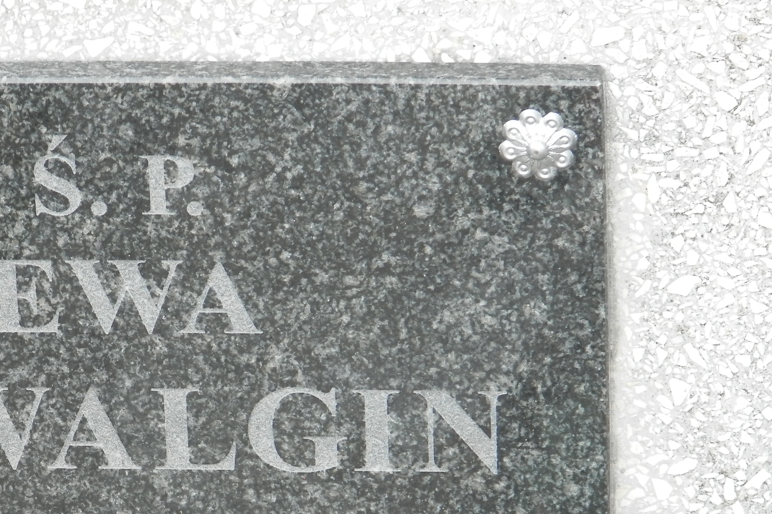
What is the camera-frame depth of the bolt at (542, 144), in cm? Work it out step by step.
Edges: (499, 144), (575, 144)
Real size across the view ≈ 3.1 cm
Size in pixels = 575 - 499 = 76 px
Focal length ≈ 5620 px
Distance from the camera = focal length · real size / size in pixels = 5620 · 3.1 / 76 = 229.2 cm
